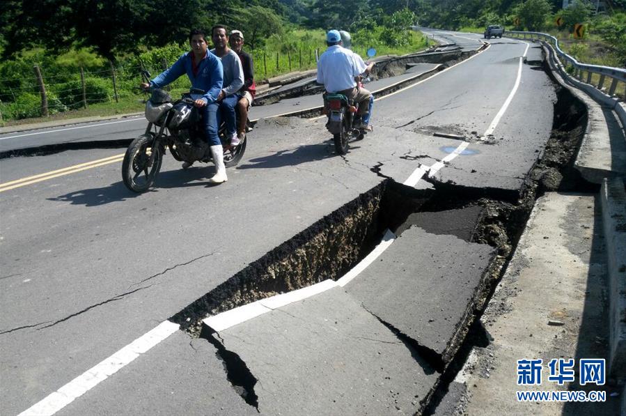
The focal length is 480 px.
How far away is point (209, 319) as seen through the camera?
3.36m

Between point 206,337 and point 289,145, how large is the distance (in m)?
5.90

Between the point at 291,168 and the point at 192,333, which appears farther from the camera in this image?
the point at 291,168

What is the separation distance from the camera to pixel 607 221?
4992 mm

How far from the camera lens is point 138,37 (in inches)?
1240

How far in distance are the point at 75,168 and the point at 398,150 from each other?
517 cm

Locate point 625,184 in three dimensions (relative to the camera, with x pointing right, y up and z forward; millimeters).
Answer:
(3784, 287, 5766)

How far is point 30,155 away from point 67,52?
26.6m

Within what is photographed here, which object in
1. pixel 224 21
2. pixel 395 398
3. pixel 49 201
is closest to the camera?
pixel 395 398

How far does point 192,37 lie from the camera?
19.9 ft

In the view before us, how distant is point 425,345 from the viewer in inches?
135

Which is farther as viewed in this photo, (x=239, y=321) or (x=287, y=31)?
(x=287, y=31)

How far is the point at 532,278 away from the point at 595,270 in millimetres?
588

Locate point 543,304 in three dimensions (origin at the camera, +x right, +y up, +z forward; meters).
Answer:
(1.90, -0.79, 3.93)

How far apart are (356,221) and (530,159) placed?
12.0 feet

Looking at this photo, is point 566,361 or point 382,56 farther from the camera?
point 382,56

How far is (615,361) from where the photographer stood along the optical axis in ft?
9.96

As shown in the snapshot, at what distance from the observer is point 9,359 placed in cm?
291

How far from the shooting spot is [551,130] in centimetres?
1035

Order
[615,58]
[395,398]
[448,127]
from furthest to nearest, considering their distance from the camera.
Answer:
[615,58] > [448,127] > [395,398]

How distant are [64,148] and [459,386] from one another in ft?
26.1

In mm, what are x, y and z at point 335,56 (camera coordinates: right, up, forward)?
(368, 2507, 7867)

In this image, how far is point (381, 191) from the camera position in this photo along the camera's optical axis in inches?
252
